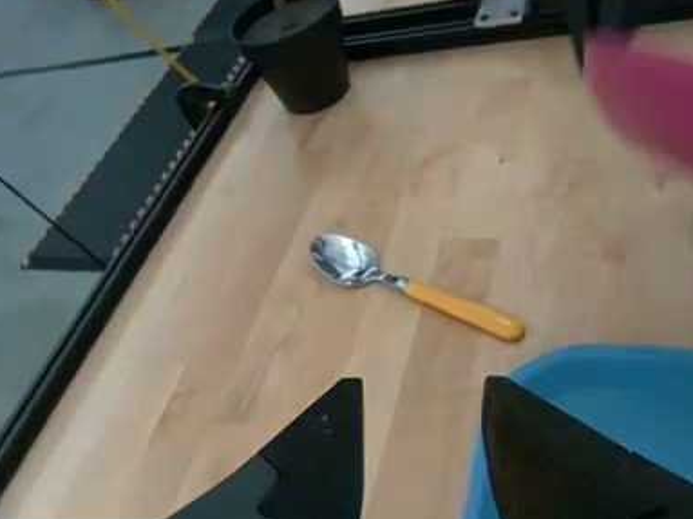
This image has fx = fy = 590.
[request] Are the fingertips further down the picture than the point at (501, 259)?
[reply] Yes.
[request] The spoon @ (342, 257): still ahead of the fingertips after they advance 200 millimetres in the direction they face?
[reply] Yes
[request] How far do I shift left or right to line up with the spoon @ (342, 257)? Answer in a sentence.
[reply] Lining my fingers up with the spoon @ (342, 257) takes a sideways move of 3.4 centimetres to the left.
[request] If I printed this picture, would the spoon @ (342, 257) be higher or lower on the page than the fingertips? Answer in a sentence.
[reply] The spoon @ (342, 257) is higher in the picture.
